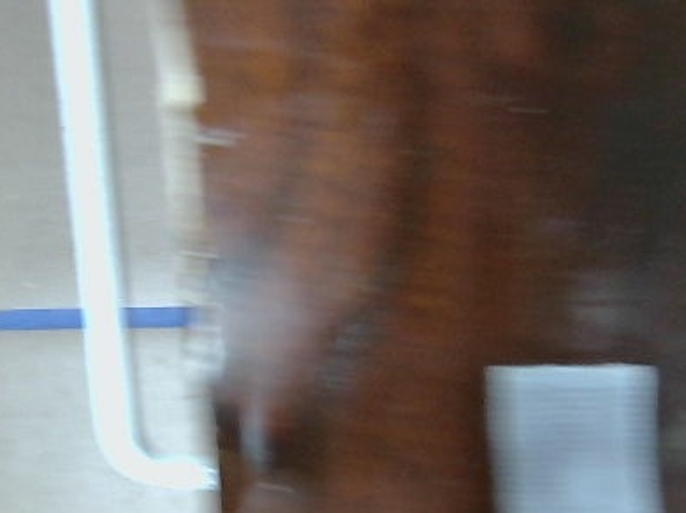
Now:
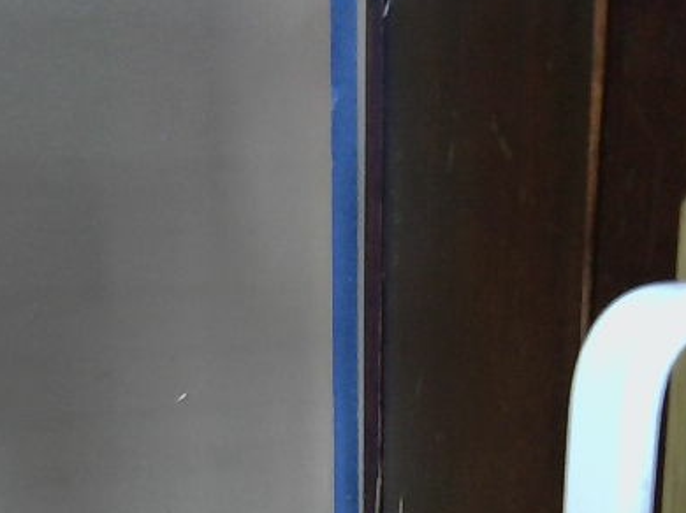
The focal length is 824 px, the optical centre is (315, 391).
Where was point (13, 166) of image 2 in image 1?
out of view
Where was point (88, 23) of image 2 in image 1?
out of view
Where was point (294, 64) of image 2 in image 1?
out of view
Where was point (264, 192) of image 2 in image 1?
out of view
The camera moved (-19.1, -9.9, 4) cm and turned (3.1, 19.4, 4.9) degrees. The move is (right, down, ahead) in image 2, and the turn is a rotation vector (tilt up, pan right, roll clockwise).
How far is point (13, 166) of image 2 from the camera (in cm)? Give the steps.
In image 1: out of view, so can't triangulate
Estimated depth ≈ 24.6 cm
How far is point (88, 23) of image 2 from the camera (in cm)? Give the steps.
In image 1: out of view, so can't triangulate
Estimated depth ≈ 24.6 cm
